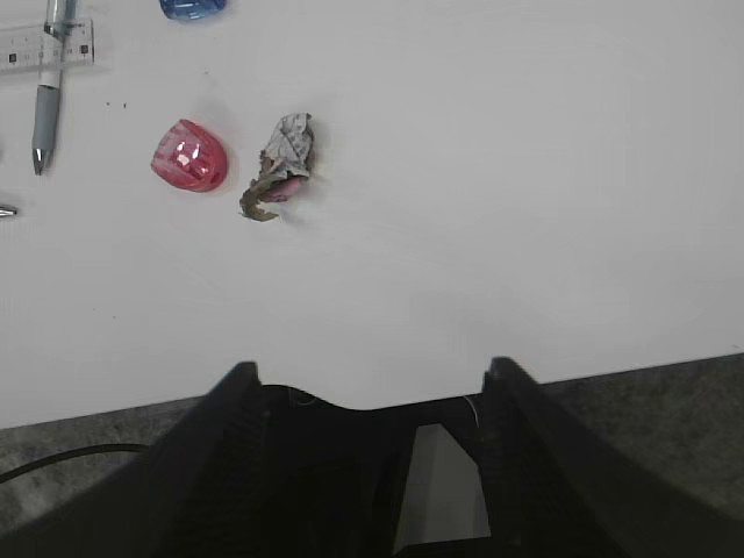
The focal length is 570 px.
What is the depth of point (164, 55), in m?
0.356
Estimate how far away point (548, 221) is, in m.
0.318
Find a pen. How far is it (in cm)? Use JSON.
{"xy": [50, 78], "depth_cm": 35.9}
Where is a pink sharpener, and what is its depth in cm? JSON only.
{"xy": [190, 159], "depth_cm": 33.5}
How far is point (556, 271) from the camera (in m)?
0.318
